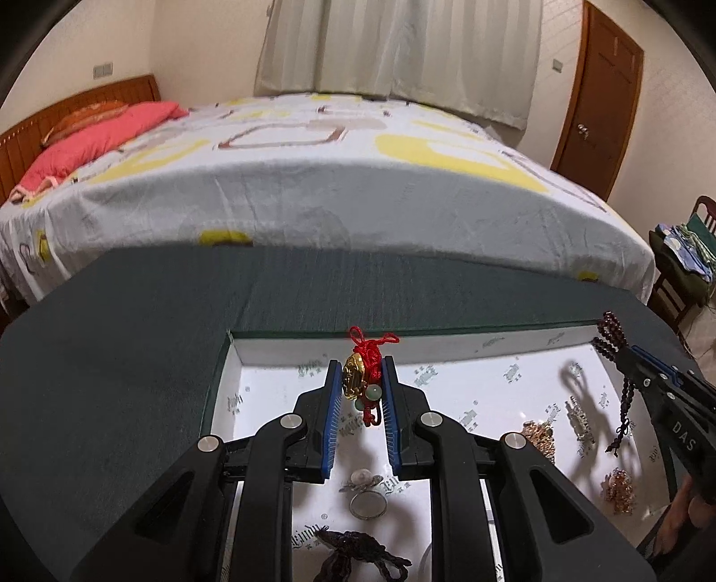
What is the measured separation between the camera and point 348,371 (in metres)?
0.125

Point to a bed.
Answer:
(335,192)

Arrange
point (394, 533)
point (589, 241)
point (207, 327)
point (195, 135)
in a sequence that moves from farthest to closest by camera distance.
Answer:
point (195, 135)
point (589, 241)
point (207, 327)
point (394, 533)

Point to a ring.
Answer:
(367, 503)

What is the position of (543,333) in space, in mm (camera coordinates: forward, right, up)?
(180, 142, -27)

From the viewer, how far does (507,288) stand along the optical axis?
0.286 m

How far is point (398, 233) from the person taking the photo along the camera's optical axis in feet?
1.041

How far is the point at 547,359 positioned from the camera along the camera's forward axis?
0.191 meters

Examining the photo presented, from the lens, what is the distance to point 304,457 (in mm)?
66

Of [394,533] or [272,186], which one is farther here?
[272,186]

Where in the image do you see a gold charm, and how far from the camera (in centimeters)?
(354, 378), 12.1 centimeters

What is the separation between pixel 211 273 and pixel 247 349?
0.147 metres

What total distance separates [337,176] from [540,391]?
29.5 centimetres

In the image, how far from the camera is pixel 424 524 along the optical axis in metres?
0.108

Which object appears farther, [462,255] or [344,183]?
[462,255]

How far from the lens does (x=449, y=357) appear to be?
7.16 inches

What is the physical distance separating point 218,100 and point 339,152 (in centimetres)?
167.4

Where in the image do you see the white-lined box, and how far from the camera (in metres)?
(268, 353), 0.165 metres

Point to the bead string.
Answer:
(611, 334)

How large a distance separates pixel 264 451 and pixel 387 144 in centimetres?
40.9

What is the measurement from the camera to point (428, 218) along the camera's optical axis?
1.017ft

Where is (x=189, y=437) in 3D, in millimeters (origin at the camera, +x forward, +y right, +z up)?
(133, -110, -88)
